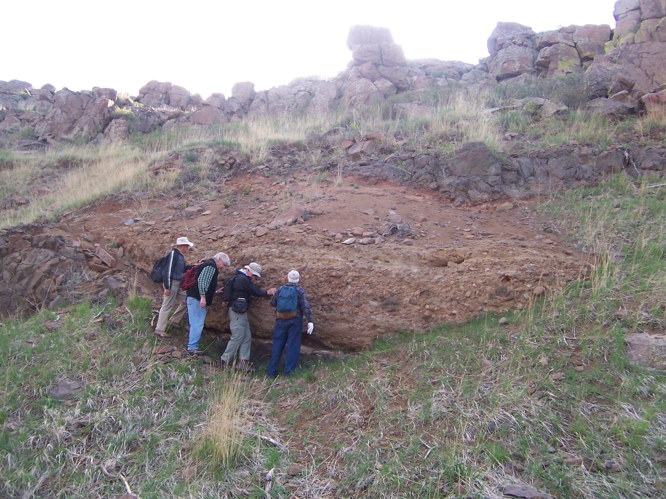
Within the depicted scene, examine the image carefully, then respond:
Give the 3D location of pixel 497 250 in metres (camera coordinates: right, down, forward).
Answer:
(2.24, 0.01, 6.22)

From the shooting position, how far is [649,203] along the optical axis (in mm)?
6957

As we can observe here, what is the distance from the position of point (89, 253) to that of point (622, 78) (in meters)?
11.9

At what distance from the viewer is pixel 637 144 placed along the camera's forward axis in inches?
334

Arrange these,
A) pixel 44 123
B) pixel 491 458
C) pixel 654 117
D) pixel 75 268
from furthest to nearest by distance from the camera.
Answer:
1. pixel 44 123
2. pixel 654 117
3. pixel 75 268
4. pixel 491 458

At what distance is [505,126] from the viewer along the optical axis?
10.2 meters

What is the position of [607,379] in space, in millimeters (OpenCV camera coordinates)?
(2484, 1173, 4125)

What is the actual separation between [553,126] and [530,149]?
4.70 ft

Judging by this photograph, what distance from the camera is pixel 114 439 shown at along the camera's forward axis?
4.67 metres

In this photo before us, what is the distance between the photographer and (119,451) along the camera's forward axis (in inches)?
180

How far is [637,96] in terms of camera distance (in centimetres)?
1007

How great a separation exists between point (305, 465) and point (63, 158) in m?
12.9

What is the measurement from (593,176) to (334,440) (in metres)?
6.74

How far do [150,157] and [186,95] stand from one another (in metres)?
11.7

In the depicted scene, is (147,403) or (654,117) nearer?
(147,403)

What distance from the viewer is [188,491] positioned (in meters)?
4.02

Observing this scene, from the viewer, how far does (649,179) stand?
25.2 feet

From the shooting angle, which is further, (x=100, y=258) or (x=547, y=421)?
(x=100, y=258)

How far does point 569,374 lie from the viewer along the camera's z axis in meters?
4.27

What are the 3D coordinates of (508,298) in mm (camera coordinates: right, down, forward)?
(2082, 582, 5422)

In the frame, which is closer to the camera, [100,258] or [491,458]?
[491,458]

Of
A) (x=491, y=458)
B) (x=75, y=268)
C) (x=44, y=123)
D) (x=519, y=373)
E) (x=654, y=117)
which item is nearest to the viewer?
(x=491, y=458)

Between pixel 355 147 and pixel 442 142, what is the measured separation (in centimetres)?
193
